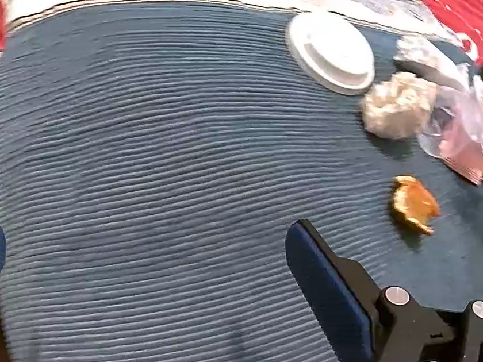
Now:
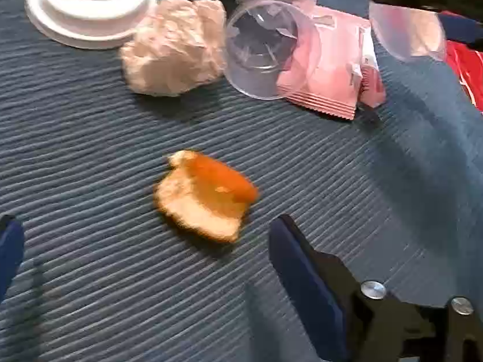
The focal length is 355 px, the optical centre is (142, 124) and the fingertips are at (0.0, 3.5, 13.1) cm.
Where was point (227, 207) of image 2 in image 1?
[427, 215]
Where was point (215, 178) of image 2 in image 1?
[423, 196]
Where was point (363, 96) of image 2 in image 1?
out of view
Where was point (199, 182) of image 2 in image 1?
[415, 196]
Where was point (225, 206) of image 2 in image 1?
[426, 214]
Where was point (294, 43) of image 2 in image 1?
[452, 121]
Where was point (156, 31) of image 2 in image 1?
[395, 92]
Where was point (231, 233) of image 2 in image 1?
[429, 231]
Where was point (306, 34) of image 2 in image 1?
[463, 117]
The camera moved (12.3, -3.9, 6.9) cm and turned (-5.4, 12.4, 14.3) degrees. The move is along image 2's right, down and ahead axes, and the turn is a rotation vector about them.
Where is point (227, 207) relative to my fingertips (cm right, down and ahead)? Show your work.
Same point in image 1: (427, 215)
Lens distortion: too large to triangulate
Depth by eye ≈ 15.4 cm
Right of the camera ≈ 3.8 cm
Down from the camera ≈ 3.7 cm
From the fingertips = (right, down, depth) − fingertips = (3.8, 3.7, 15.4) − (0.0, 3.5, 13.1) = (3.8, 0.2, 2.3) cm
If I closed now, would that point be between the fingertips? no
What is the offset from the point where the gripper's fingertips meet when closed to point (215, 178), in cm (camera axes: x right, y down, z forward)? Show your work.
Same point in image 1: (423, 196)
Lens distortion: too large to triangulate
Depth by eye ≈ 15.7 cm
Right of the camera = (x − centre x) × depth ÷ focal length = (215 − 142) × 15.7 ÷ 355 = 3.2 cm
Down from the camera = (y − centre y) × depth ÷ focal length = (178 − 124) × 15.7 ÷ 355 = 2.4 cm
From the fingertips = (right, down, depth) − fingertips = (3.2, 2.4, 15.7) − (0.0, 3.5, 13.1) = (3.2, -1.1, 2.6) cm
If I closed now, would that point be between the fingertips? no
